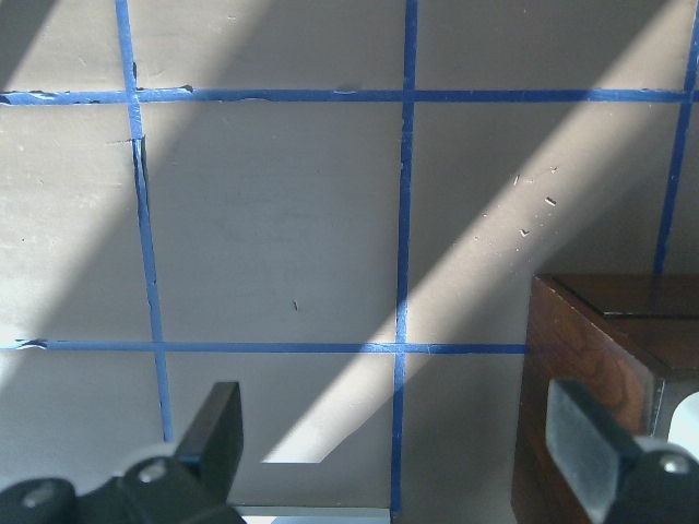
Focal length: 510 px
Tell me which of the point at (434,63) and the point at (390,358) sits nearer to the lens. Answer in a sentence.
I'd say the point at (434,63).
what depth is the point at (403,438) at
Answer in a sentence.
The camera is 0.526 meters from the point at (403,438).
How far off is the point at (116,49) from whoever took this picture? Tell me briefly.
Roughly 0.425 meters from the viewpoint.
